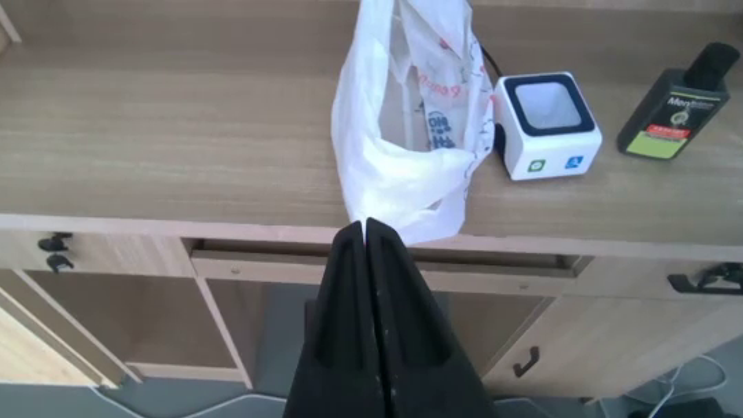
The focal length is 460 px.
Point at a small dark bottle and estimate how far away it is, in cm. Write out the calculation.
Position in the image: (687, 96)
Opposite edges: (657, 81), (705, 124)
Size in pixels = sqrt((705 - 657)**2 + (124 - 81)**2) = 64 px
Physical size ~ 7.3 cm
Distance = focal length * physical size / size in pixels = 460 * 7.3 / 64 = 52.5 cm
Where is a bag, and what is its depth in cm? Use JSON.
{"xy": [412, 109], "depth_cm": 61.1}
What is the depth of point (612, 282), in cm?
59.6
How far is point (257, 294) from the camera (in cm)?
109.6
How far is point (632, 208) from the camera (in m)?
0.53
